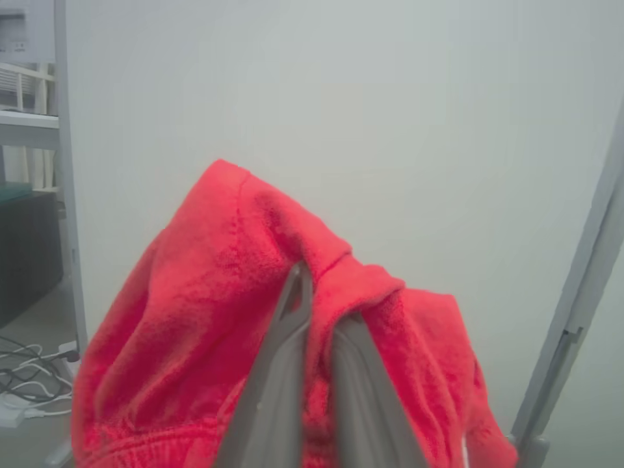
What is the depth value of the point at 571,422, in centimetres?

60.4 cm

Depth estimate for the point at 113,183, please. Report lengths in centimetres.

61.2 cm

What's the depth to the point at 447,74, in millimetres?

497 mm

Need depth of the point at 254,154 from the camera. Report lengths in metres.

0.564 m

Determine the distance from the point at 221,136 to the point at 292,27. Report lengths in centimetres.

20.6 cm

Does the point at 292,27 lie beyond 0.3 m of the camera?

yes

